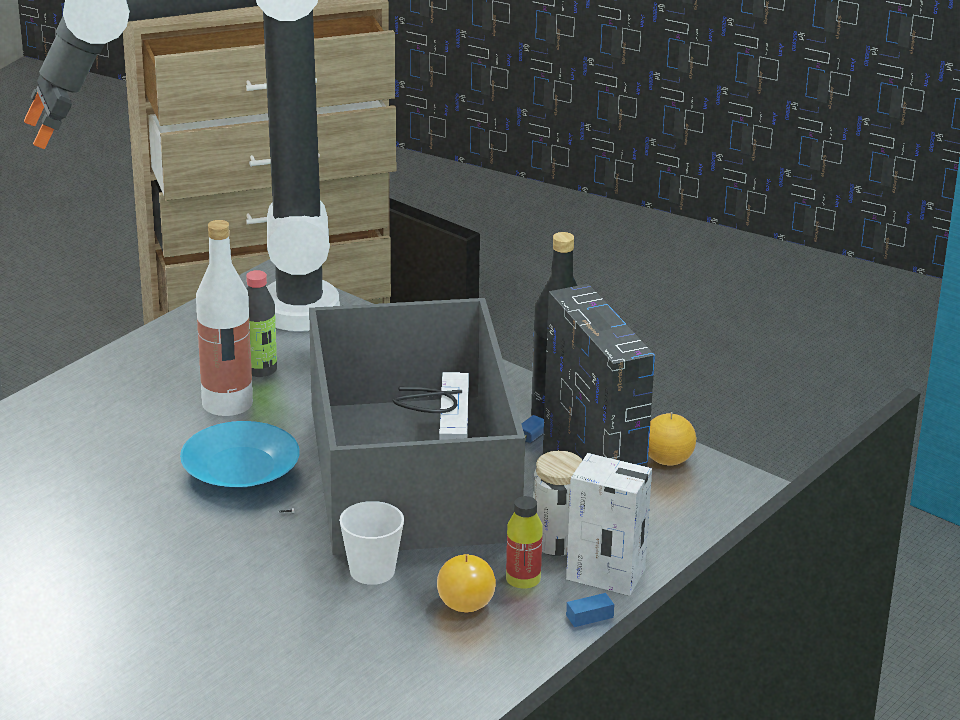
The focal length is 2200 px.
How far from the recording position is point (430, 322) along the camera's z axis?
325.3 centimetres

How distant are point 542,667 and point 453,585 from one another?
0.160 metres

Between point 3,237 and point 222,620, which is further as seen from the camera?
point 3,237

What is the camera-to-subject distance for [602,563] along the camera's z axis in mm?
2912

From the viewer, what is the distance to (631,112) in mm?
5678

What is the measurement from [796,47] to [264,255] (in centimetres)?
145.9

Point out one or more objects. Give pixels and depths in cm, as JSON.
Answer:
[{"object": "cup", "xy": [372, 540], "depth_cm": 288.1}, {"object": "box", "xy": [608, 523], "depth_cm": 287.6}]

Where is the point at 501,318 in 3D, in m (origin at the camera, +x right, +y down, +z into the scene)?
(0.052, -0.099, 5.280)

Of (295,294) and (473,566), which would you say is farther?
(295,294)

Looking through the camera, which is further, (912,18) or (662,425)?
(912,18)

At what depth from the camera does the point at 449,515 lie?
2.982 m

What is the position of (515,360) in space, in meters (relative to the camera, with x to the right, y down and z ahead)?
(0.082, 0.001, 5.115)

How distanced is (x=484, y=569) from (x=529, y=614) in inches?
3.48

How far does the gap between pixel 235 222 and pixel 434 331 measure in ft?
5.291

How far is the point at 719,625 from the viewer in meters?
2.700

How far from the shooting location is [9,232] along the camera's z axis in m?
5.612

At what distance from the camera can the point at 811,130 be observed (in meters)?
5.461

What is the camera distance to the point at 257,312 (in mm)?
3319
